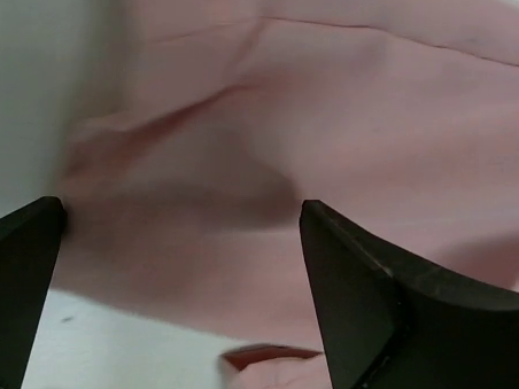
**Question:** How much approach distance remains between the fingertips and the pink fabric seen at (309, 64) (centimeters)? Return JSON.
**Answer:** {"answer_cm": 2.7}

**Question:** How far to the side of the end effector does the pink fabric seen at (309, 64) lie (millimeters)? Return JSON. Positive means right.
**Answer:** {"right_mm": 40}

